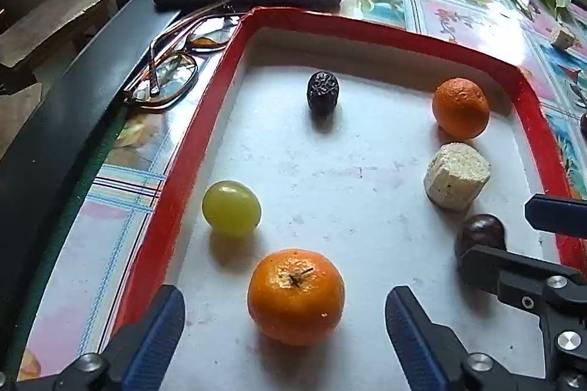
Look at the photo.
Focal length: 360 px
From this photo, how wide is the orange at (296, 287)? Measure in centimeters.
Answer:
3.4 cm
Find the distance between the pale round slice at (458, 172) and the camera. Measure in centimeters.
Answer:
16.0 cm
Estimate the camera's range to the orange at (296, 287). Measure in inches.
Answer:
4.6 in
